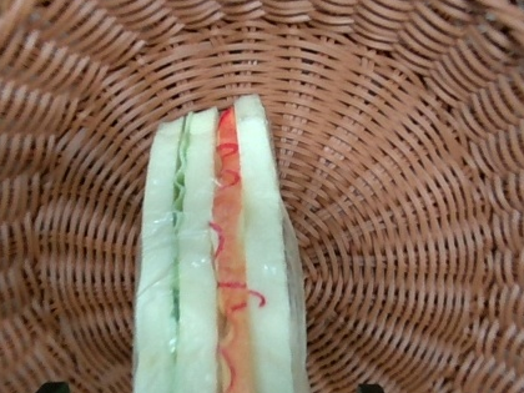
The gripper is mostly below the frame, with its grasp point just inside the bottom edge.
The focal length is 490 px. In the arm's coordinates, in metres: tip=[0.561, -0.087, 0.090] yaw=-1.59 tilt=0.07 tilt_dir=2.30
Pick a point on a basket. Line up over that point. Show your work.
Basket: at (462, 182)
Going straight down, the gripper lands at: (217, 391)
Gap right in the picture ≈ 0.104 m
Gap up in the picture ≈ 0.062 m
Picture right, in the arm's axes = (cos(yaw), sin(yaw)) = (cos(-1.59), sin(-1.59)) = (-0.019, -1.000)
Picture up, in the arm's axes = (-sin(yaw), cos(yaw)) = (1.000, -0.019)
Move = gap right * picture right + gap up * picture up = 0.104 * (-0.019, -1.000) + 0.062 * (1.000, -0.019) = (0.060, -0.105) m
New position = tip + move = (0.561, -0.087) + (0.060, -0.105) = (0.621, -0.192) m
Length of the move = sqrt(0.060^2 + (-0.105)^2) = 0.121 m
Lined up before moving (within 0.02 m)? 0.121 >= 0.02, so no
